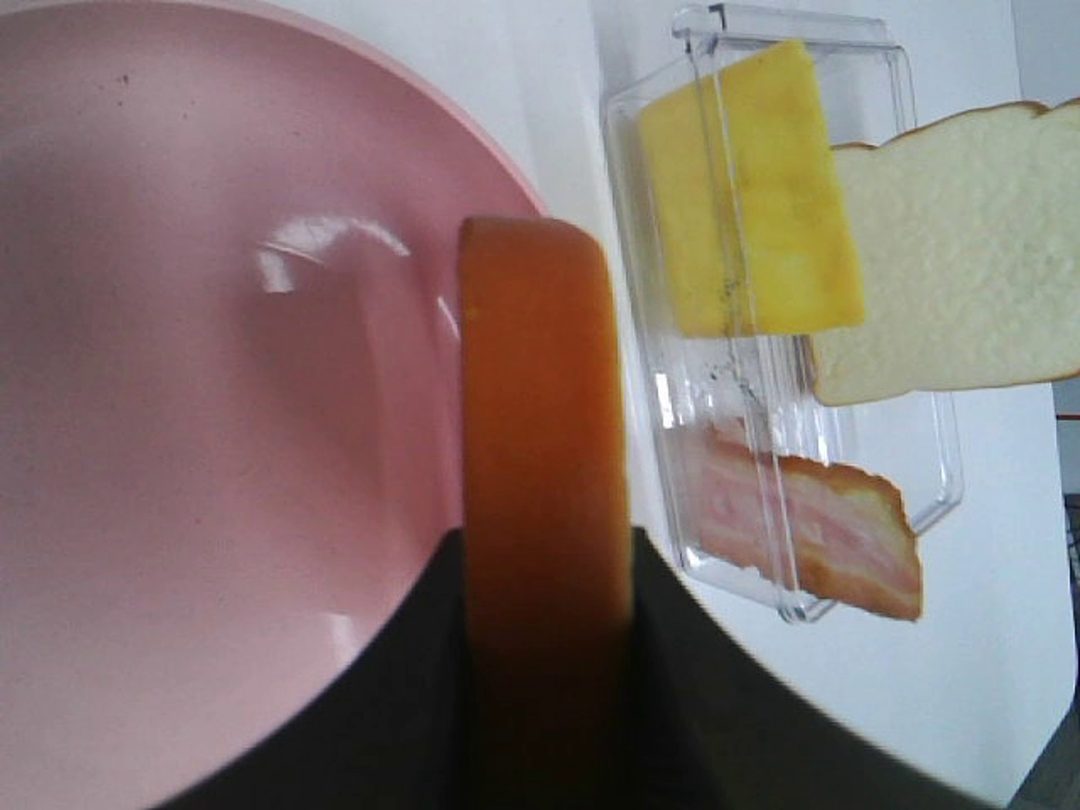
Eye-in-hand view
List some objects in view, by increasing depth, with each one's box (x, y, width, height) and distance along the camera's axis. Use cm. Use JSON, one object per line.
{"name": "pink plate", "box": [0, 2, 537, 808], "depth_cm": 19.5}
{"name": "bacon slice", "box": [680, 429, 241, 192], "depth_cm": 24.0}
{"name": "yellow cheese slice", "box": [638, 40, 226, 296], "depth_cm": 24.2}
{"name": "clear plastic container", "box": [604, 3, 358, 618], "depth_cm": 25.9}
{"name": "white bread slice", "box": [810, 101, 270, 304], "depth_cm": 31.2}

